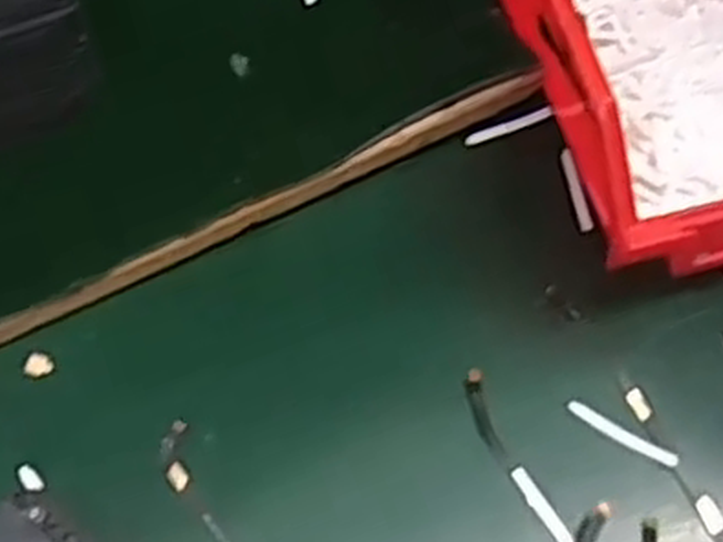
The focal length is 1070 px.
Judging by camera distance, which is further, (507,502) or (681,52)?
(681,52)

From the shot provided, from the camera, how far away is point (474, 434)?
309mm

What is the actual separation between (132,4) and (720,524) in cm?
24.2

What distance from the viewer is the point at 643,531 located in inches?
11.83

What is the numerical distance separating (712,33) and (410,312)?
14.3cm

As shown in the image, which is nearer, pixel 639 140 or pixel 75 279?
pixel 75 279

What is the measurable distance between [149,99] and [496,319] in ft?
0.427

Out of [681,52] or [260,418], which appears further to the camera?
[681,52]

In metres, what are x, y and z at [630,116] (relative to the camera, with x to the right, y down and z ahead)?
(0.087, -0.051, 0.354)

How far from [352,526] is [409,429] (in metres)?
0.032

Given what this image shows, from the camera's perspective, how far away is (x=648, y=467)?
0.309 metres

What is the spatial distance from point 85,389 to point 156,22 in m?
0.129

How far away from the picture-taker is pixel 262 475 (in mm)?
299

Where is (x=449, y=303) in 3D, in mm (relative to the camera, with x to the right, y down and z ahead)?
(26, 9, 324)

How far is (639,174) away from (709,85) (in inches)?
1.52

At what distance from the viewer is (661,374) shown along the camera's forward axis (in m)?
0.323

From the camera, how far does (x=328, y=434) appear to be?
1.003 ft

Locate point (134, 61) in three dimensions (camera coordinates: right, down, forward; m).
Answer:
(-0.076, -0.070, 0.345)

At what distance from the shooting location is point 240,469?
0.299m

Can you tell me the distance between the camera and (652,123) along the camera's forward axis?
352mm

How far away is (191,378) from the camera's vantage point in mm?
308
